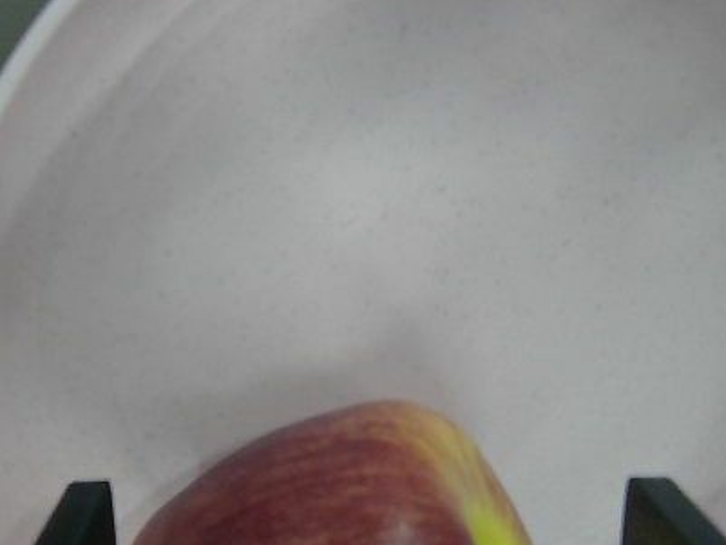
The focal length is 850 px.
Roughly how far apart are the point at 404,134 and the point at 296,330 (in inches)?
1.71

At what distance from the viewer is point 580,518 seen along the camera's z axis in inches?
7.57

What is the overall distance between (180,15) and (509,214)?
0.071 metres

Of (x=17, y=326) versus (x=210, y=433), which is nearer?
(x=17, y=326)

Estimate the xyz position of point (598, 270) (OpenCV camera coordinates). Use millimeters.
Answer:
(46, 0, 171)

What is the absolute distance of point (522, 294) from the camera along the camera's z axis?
171 mm

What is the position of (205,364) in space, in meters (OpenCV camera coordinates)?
(-0.031, 0.018, 0.167)

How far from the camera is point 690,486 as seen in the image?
0.623ft

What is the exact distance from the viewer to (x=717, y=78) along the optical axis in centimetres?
15.8

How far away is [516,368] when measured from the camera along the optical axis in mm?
177

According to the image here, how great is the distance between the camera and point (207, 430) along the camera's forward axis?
0.171m

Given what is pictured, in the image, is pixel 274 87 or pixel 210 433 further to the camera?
pixel 210 433

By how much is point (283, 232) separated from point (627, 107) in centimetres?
6.7

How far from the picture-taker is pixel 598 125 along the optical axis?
16.0cm

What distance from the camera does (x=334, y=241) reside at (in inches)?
6.39

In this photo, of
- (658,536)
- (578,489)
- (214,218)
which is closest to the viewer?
(658,536)

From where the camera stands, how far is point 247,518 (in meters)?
0.131

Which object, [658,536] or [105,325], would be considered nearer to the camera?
[658,536]

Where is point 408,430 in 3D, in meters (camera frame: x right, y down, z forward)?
(0.008, 0.028, 0.151)

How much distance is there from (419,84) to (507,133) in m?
0.019

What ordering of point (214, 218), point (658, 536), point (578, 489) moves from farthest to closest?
point (578, 489), point (214, 218), point (658, 536)

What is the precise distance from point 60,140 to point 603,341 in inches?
4.43
